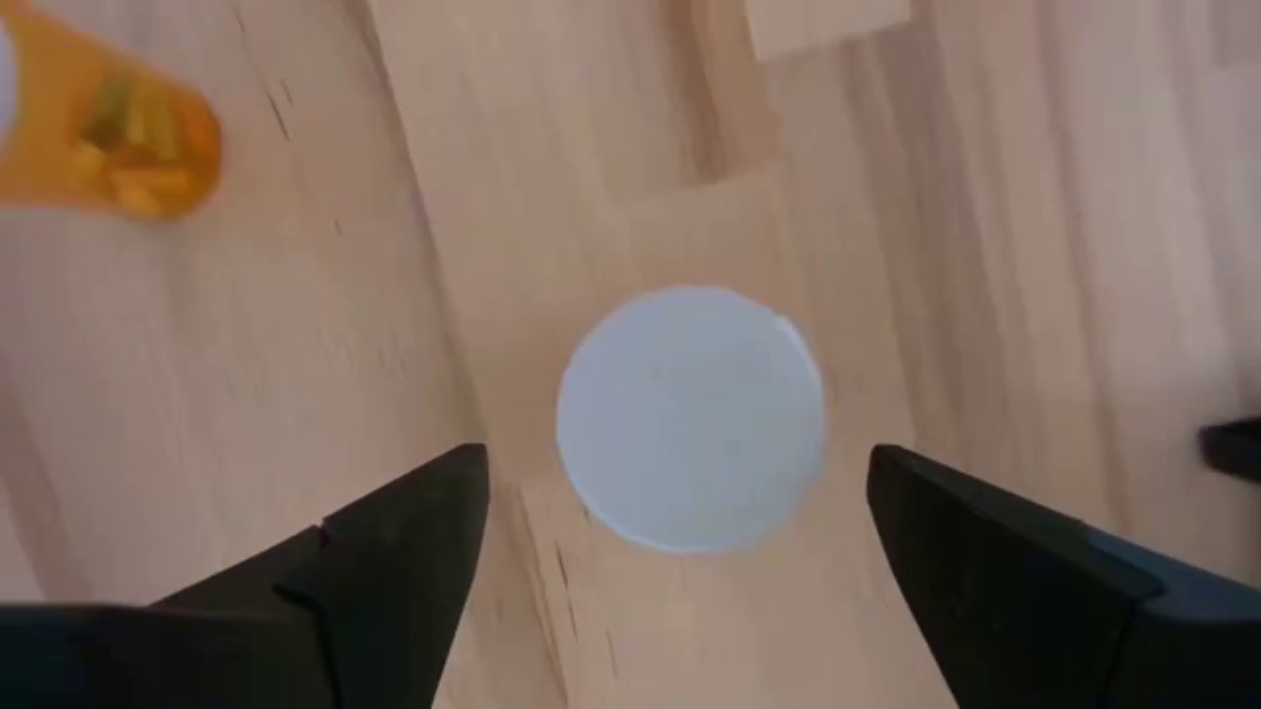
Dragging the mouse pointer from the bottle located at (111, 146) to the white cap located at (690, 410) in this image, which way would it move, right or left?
right
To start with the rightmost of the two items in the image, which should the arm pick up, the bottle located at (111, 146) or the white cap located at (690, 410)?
the white cap
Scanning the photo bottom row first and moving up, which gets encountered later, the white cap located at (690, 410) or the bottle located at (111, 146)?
the bottle
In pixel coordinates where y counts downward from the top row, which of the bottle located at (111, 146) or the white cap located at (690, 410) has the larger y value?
the white cap
